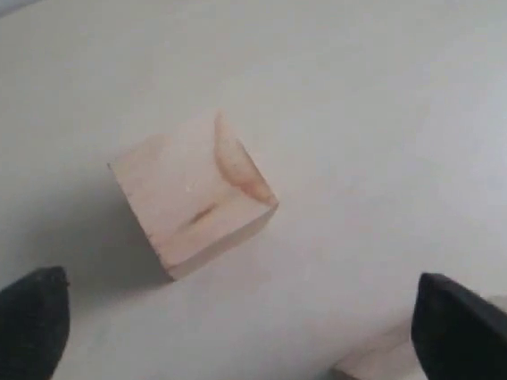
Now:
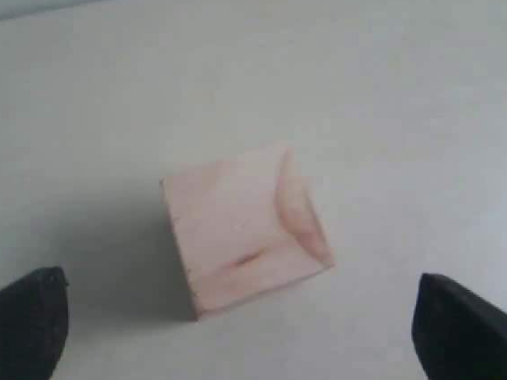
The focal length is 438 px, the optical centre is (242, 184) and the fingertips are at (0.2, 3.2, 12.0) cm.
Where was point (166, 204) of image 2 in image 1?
[118, 184]
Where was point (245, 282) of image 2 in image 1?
[203, 234]
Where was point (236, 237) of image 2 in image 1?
[187, 199]
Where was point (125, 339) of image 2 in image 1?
[110, 310]
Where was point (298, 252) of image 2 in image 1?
[245, 200]
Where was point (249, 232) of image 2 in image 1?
[198, 192]
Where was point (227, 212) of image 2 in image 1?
[174, 179]
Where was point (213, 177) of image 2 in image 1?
[156, 151]
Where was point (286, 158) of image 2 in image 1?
[219, 120]
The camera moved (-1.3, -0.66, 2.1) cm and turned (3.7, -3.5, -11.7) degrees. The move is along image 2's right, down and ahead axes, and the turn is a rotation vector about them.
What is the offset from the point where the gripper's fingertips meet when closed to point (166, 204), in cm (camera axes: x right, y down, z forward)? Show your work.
In image 1: (118, 184)
Lens distortion: small
Without the rotation = (118, 184) rotated by (-3.7, 3.5, 11.7) degrees = (146, 190)
Shift in x = 146 - 166 = -20 px
Pixels from centre = 146 - 242 = -96 px
Depth = (focal length * move right - pixels from centre * move ahead) / shift = (438 * (-1.3) - (-96) * 2.1) / (-20) = (-569.4 - (-201.6)) / (-20) = -367.8 / (-20) = 18.4 cm
Right of the camera = (x - centre x) * depth / focal length = (166 - 242) * 18.4 / 438 = -3.2 cm
Down from the camera = (y - centre y) * depth / focal length = (204 - 184) * 18.4 / 438 = 0.8 cm
From the fingertips = (right, down, depth) - fingertips = (-3.2, 0.8, 18.4) - (0.2, 3.2, 12.0) = (-3.4, -2.4, 6.4) cm
Between the fingers? no
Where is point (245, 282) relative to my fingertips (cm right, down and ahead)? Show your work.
In image 1: (203, 234)
Lens distortion: small
Without the rotation = (203, 234) rotated by (-3.7, 3.5, 11.7) degrees = (217, 256)
Shift in x = 217 - 245 = -28 px
Pixels from centre = 217 - 242 = -25 px
Depth = (focal length * move right - pixels from centre * move ahead) / shift = (438 * (-1.3) - (-25) * 2.1) / (-28) = (-569.4 - (-52.5)) / (-28) = -516.9 / (-28) = 18.5 cm
Right of the camera = (x - centre x) * depth / focal length = (245 - 242) * 18.5 / 438 = 0.1 cm
Down from the camera = (y - centre y) * depth / focal length = (282 - 184) * 18.5 / 438 = 4.1 cm
From the fingertips = (right, down, depth) - fingertips = (0.1, 4.1, 18.5) - (0.2, 3.2, 12.0) = (-0.1, 0.9, 6.5) cm
Between the fingers? no
